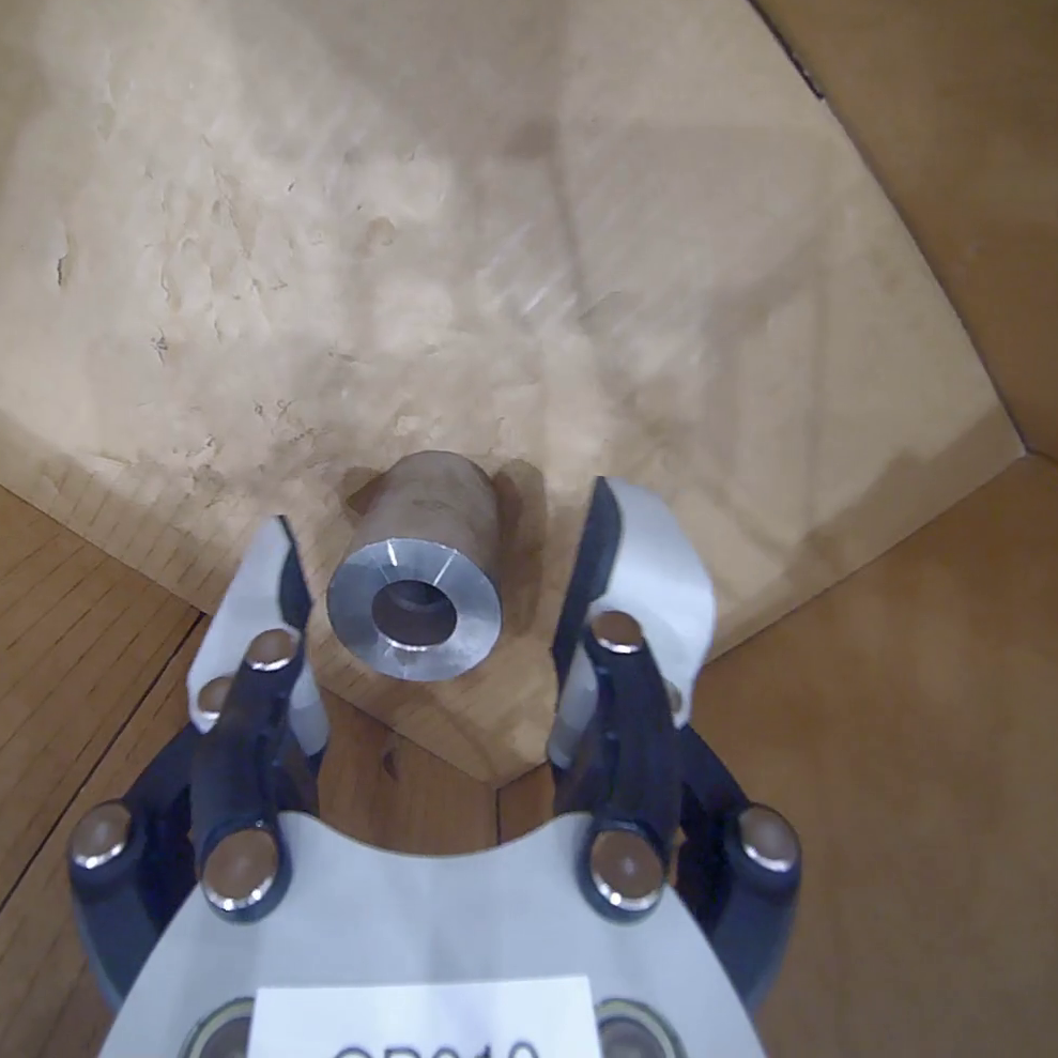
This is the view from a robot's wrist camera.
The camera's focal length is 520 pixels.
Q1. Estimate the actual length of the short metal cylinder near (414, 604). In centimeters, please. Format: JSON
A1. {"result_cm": 5.8}

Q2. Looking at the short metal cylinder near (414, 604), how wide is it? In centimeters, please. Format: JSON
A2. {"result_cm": 3.3}

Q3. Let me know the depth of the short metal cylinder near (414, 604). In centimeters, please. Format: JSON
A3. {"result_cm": 11.9}

